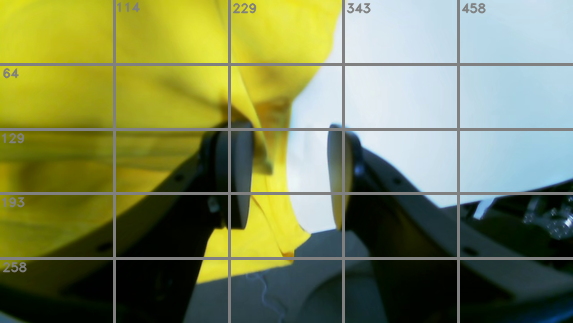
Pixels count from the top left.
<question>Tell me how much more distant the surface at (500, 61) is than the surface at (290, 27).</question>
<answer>roughly 4.8 cm</answer>
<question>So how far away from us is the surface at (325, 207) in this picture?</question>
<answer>roughly 20.4 cm</answer>
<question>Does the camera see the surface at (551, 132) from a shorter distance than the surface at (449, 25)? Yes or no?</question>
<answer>no</answer>
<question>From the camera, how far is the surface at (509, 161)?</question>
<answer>roughly 22.8 cm</answer>
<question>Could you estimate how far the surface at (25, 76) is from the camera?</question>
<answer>roughly 11.5 cm</answer>
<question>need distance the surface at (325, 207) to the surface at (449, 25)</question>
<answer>roughly 15.6 cm</answer>
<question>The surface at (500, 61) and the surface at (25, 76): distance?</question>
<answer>roughly 29.6 cm</answer>
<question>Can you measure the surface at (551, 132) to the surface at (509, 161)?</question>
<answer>roughly 4.6 cm</answer>
